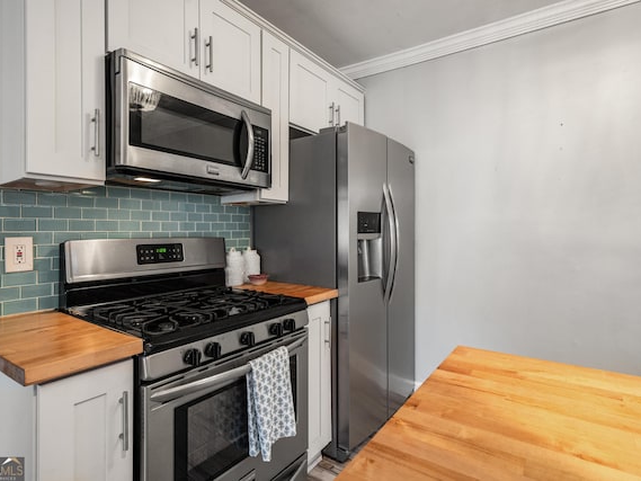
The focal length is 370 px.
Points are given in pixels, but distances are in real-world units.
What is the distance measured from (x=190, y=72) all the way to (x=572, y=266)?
2.40 meters

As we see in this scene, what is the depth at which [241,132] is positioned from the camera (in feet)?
6.05

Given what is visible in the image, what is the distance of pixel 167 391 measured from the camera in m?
1.19

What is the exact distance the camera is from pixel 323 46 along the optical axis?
2735 millimetres

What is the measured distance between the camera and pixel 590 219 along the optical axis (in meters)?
2.26

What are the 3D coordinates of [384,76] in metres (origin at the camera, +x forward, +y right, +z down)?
(2.98, 0.51, -1.30)

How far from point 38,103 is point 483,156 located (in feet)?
8.13

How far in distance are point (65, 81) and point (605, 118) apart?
8.93 ft

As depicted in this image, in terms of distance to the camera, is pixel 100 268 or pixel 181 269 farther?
pixel 181 269

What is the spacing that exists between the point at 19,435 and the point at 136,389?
0.32 m

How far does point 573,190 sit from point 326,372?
6.04ft

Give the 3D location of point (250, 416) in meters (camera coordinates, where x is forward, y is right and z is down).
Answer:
(1.49, -0.28, 0.70)

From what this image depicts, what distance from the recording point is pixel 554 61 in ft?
7.76

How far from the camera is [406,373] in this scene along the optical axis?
8.74 ft

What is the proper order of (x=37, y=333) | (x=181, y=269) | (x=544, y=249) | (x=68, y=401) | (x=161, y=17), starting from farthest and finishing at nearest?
(x=544, y=249), (x=181, y=269), (x=161, y=17), (x=37, y=333), (x=68, y=401)

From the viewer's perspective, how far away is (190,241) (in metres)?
2.02

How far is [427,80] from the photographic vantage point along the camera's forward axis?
281cm

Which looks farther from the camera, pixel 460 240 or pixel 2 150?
pixel 460 240

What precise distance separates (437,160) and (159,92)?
6.52ft

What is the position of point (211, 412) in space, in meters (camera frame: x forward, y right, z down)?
(1.38, -0.41, 0.64)

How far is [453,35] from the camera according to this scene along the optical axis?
2609 millimetres

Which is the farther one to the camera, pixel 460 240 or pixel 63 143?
pixel 460 240

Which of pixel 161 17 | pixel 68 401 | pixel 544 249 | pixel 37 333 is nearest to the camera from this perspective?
pixel 68 401
